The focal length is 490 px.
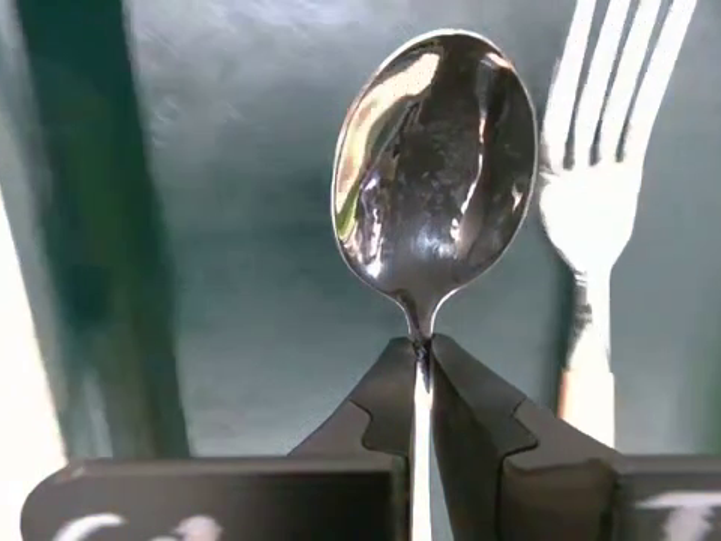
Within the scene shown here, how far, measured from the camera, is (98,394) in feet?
0.425

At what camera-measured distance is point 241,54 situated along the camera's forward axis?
0.352 feet

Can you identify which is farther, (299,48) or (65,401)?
(65,401)

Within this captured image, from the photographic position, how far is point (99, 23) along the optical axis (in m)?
0.105

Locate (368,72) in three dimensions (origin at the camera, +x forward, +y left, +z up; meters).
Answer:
(0.109, -0.002, 0.044)

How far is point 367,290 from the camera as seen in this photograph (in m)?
0.126

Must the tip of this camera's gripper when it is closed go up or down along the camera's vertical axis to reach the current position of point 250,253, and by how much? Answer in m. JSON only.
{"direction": "up", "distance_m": 0.025}

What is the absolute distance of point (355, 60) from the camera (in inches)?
4.28

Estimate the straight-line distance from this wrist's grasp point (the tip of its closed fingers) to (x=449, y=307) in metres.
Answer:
0.025

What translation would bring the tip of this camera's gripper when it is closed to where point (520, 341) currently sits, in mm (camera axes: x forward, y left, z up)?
(25, -31, 0)

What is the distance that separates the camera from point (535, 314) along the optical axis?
13.2 cm

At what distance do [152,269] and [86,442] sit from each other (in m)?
0.054

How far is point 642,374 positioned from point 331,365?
0.301 feet

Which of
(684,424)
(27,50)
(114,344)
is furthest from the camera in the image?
(684,424)

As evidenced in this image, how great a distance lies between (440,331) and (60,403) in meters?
0.103

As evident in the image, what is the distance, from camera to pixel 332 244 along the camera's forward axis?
122mm

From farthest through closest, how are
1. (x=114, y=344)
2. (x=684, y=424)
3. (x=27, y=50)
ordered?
(x=684, y=424), (x=114, y=344), (x=27, y=50)

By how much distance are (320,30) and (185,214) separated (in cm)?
5.3

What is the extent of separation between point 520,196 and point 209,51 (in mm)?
75

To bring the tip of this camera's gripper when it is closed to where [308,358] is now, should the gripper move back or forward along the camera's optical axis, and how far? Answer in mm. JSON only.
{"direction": "forward", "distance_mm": 23}

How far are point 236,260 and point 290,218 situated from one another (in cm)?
1.8

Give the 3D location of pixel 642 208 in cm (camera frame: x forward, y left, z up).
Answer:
(12.4, -7.4, 1.6)

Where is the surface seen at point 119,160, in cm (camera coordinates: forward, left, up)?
(11.3, 5.5, 2.5)

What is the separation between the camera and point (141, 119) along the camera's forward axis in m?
0.111

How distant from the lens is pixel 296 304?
12.7cm

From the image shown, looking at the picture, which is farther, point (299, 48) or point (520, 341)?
point (520, 341)

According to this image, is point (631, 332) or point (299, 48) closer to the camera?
point (299, 48)
